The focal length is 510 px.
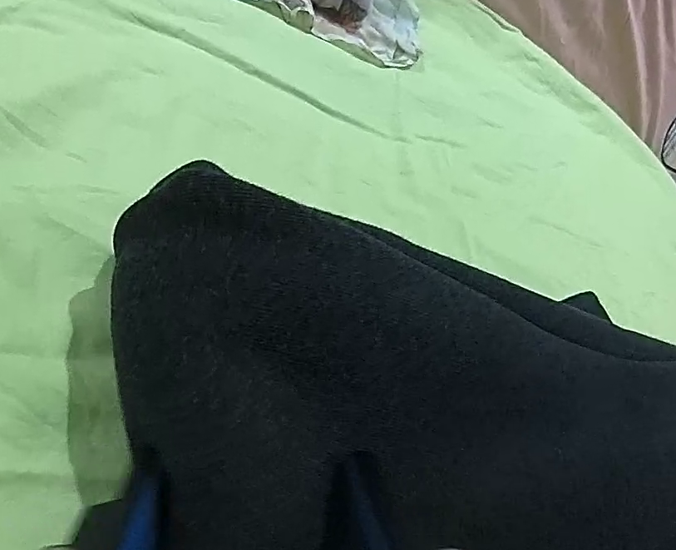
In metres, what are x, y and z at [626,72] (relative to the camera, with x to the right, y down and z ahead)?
(0.401, -0.280, 0.582)

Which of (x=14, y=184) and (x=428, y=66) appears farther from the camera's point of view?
(x=428, y=66)

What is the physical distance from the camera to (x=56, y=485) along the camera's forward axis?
111 mm

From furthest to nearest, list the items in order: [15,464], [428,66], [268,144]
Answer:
[428,66] → [268,144] → [15,464]

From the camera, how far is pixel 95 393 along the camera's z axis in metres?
0.13

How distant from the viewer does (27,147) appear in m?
0.15

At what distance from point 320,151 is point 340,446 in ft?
0.58

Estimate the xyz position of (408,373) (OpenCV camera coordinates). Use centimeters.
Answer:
(1.9, 2.6, 13.7)

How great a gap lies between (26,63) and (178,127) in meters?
0.07

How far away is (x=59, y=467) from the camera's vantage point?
0.11m

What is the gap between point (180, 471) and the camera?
0.11 meters

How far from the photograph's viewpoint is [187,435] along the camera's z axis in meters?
0.11

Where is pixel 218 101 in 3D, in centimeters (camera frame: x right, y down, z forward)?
(-5.5, -8.4, 23.4)

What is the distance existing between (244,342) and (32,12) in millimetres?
203

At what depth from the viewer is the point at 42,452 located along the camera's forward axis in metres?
0.11

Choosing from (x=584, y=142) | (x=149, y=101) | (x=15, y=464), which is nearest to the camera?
(x=15, y=464)

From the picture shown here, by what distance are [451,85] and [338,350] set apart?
33.3 cm

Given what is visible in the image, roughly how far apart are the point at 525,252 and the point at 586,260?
0.291 feet

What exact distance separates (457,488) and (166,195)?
0.380ft

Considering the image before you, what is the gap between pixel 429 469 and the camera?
132 millimetres

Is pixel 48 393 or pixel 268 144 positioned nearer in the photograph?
pixel 48 393

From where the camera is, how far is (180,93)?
0.724 feet

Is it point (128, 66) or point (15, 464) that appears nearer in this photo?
point (15, 464)
